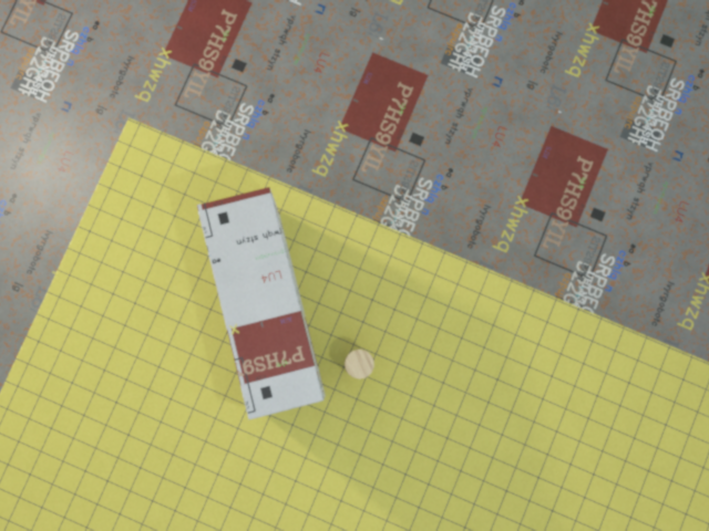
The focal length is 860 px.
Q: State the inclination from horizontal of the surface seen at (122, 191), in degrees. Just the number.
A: 0
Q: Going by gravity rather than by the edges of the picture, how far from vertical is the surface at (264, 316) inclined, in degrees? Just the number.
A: 90
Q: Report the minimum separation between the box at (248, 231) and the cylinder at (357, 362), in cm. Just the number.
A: 3
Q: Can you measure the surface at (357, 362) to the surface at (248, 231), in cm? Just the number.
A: 19
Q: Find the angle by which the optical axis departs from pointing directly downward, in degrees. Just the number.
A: 7
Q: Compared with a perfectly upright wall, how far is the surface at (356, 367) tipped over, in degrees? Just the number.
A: 90
